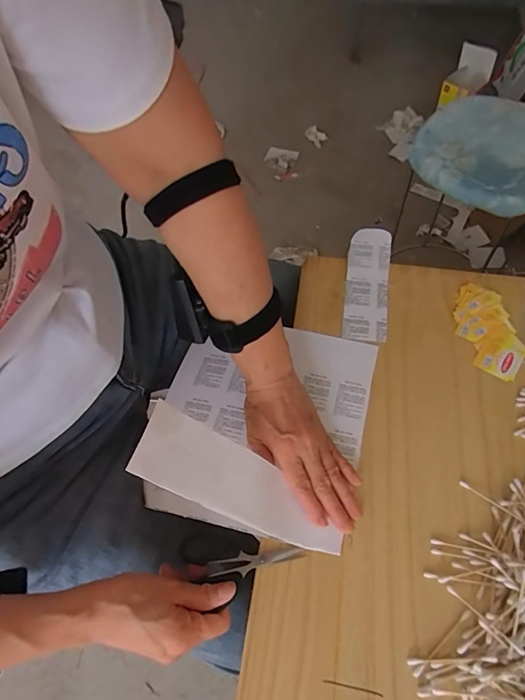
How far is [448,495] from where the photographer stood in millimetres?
378

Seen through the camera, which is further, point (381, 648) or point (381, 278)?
point (381, 278)

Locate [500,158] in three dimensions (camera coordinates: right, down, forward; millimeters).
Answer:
(421, -331, 720)

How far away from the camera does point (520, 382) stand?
42.8 cm

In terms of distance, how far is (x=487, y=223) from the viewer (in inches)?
44.73

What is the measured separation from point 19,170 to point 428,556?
0.413 meters

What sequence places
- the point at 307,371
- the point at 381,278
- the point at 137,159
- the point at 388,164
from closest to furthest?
the point at 137,159 → the point at 307,371 → the point at 381,278 → the point at 388,164

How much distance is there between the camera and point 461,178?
2.340 ft

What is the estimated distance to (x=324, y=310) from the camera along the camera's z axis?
0.507 meters

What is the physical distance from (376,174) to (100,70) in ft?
4.199

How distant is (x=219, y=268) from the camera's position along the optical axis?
336 millimetres

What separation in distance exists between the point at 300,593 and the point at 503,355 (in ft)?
1.101

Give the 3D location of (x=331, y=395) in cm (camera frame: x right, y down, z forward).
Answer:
(7.9, 5.2, 44.7)

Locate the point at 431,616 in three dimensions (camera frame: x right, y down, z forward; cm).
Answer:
(14.8, 23.3, 32.6)

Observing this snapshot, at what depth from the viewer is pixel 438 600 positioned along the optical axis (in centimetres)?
33.2

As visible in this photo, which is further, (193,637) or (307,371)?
(307,371)

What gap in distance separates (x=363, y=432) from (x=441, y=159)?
0.569 metres

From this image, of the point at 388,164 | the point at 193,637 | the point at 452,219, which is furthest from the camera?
the point at 388,164

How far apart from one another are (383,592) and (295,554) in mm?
85

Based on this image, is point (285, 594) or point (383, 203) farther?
point (383, 203)

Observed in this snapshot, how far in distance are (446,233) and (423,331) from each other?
82.9 cm

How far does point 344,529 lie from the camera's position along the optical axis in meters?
0.368

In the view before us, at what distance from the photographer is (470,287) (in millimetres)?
497
